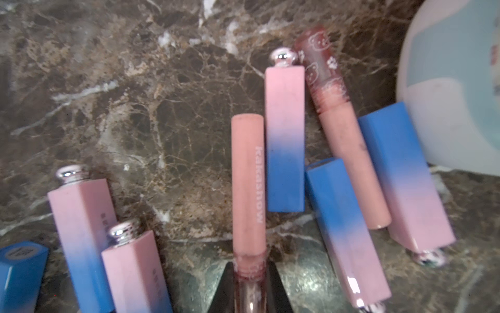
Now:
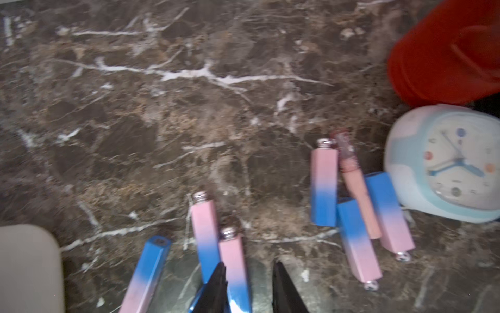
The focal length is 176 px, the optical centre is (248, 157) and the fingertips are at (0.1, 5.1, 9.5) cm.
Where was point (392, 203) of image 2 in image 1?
[412, 162]
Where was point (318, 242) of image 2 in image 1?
[282, 238]
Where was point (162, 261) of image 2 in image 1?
[28, 284]
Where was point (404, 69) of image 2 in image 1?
out of view
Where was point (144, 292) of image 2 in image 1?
out of view
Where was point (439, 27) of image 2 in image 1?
out of view
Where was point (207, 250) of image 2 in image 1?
[80, 265]
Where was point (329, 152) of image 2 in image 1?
[290, 74]
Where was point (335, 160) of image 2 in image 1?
[302, 87]
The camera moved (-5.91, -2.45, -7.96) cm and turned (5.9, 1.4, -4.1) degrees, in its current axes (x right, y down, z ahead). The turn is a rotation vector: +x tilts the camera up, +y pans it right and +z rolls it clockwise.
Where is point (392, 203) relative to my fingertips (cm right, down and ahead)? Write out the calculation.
In image 1: (412, 162)
Lens distortion: small
With the camera's turn undone = (412, 162) rotated by (-5.9, -1.4, 4.1) degrees = (405, 191)
Shift in x = 405 - 392 = 13 px
Pixels from centre = 405 - 248 = 157 px
Depth = (focal length × move right - pixels from centre × move ahead) / shift = (176 × (-5.91) - 157 × (-7.96)) / 13 = (-1040.16 - (-1249.72)) / 13 = 209.56 / 13 = 16.1 cm
Right of the camera ≈ 13.2 cm
Down from the camera ≈ 4.0 cm
From the fingertips = (right, down, depth) - fingertips = (13.2, 4.0, 16.1) - (0.1, 5.1, 9.5) = (13.1, -1.1, 6.6) cm
Between the fingers? no
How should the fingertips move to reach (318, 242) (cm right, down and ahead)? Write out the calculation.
In image 1: (282, 238)
Lens distortion: small
With the camera's turn undone = (282, 238) rotated by (-5.9, -1.4, 4.1) degrees = (272, 263)
Shift in x = 272 - 318 = -46 px
Pixels from centre = 272 - 248 = 24 px
Depth = (focal length × move right - pixels from centre × move ahead) / shift = (176 × (-5.91) - 24 × (-7.96)) / (-46) = (-1040.16 - (-191.04)) / (-46) = -849.12 / (-46) = 18.5 cm
Right of the camera ≈ 7.5 cm
Down from the camera ≈ 8.4 cm
From the fingertips = (right, down, depth) - fingertips = (7.5, 8.4, 18.5) - (0.1, 5.1, 9.5) = (7.4, 3.3, 9.0) cm
Between the fingers? no
